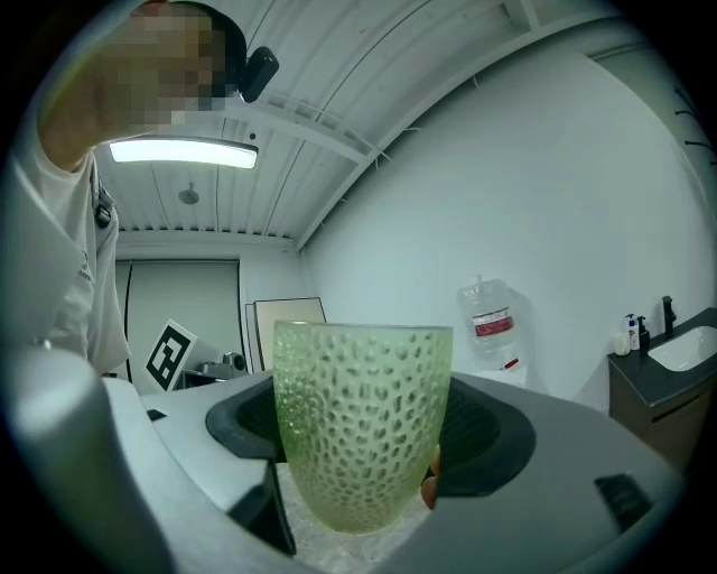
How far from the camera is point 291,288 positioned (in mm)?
2522

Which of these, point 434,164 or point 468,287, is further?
point 434,164

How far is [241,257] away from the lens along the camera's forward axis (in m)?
2.246

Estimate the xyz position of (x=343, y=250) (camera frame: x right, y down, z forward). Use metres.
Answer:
(-0.199, -0.419, 1.980)

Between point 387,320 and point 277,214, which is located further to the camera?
point 277,214

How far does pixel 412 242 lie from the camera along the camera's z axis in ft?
4.187

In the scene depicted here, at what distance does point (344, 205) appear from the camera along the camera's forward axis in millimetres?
1957

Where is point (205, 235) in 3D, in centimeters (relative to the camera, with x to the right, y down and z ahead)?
(-225.1, -72.6, 190.5)

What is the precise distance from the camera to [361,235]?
5.715 ft

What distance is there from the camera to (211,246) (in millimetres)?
2009

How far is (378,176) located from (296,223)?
1.523 meters

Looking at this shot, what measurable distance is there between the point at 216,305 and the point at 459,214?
2.903 metres

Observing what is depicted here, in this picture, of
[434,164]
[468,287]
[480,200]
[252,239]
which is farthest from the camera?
[252,239]

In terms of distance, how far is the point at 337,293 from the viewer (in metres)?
2.070

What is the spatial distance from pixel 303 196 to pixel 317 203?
217 mm

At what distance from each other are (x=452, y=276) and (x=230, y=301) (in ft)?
8.765

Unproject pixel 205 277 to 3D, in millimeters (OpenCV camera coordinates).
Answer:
(-2236, -120, 1947)

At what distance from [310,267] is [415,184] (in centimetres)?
196.7

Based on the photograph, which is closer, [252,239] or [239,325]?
[239,325]

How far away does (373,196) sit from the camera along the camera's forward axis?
158.9 cm

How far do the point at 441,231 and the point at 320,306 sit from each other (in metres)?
1.851

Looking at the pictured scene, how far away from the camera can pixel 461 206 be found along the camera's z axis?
0.974m

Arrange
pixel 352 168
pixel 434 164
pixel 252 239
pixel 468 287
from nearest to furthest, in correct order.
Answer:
pixel 468 287
pixel 434 164
pixel 352 168
pixel 252 239
